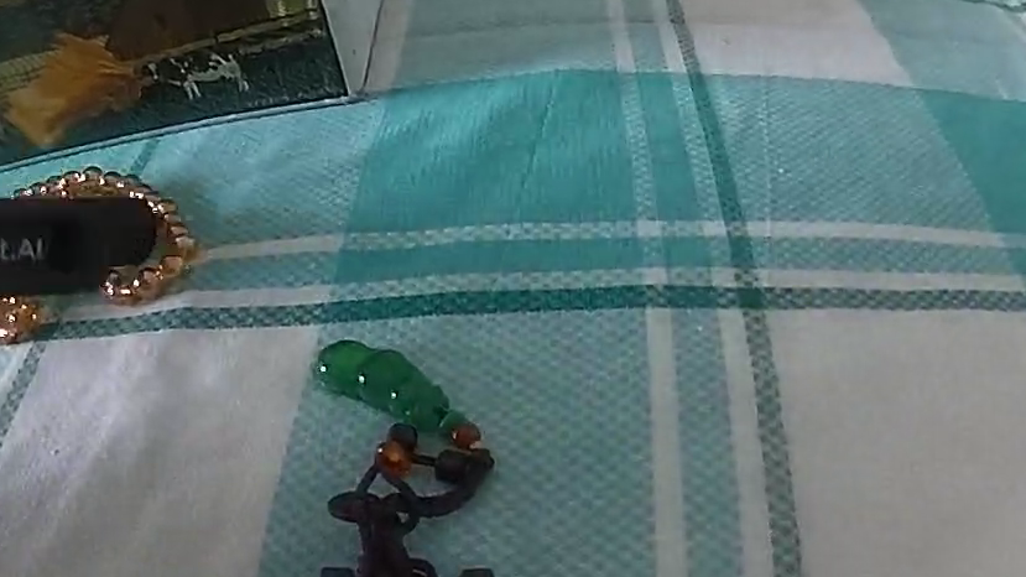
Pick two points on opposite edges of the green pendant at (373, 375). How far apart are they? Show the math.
Real span ≈ 3.5 cm
Edges: (321, 352), (465, 416)
Apparent span = √((465 − 321)² + (416 − 352)²) = 158 px
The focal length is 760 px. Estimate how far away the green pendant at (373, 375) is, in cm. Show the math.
Distance from the camera = focal length × real span / apparent span = 760 × 3.5 / 158 = 16.8 cm
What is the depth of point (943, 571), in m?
0.111
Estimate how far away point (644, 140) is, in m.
0.194
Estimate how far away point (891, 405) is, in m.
0.134
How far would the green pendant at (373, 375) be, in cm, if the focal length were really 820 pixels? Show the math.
Distance from the camera = focal length × real span / apparent span = 820 × 3.5 / 158 = 18.2 cm
